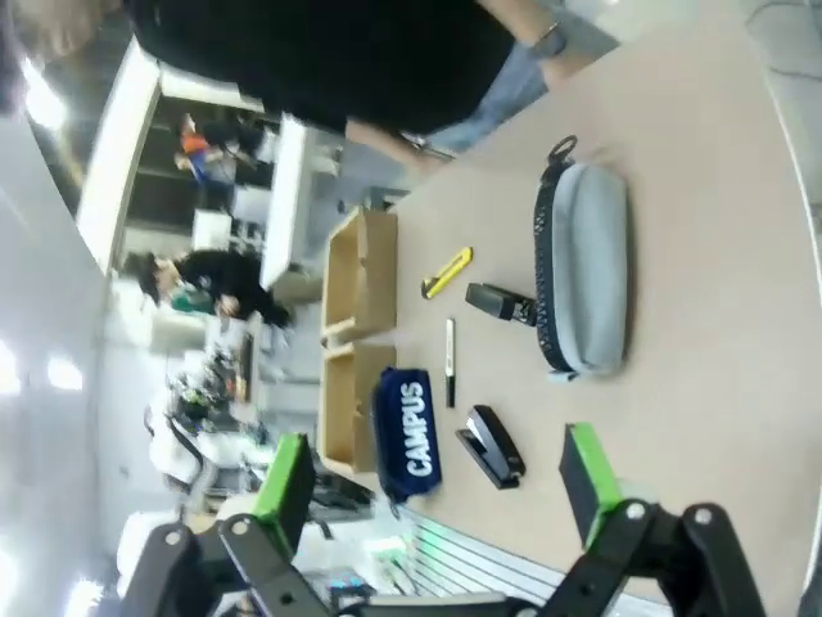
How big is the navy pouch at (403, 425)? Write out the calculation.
Real size ≈ 20.4 cm
Edges: (397, 369), (412, 494)
Size in pixels = sqrt((412 - 397)^2 + (494 - 369)^2) = 126 px
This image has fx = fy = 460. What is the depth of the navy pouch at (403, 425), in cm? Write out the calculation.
Depth = focal length * real size / size in pixels = 460 * 20.4 / 126 = 74.5 cm
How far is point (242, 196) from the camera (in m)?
4.337
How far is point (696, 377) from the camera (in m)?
0.354
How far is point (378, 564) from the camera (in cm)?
98.8
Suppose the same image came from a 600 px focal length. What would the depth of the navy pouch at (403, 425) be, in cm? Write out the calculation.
Depth = focal length * real size / size in pixels = 600 * 20.4 / 126 = 97.1 cm
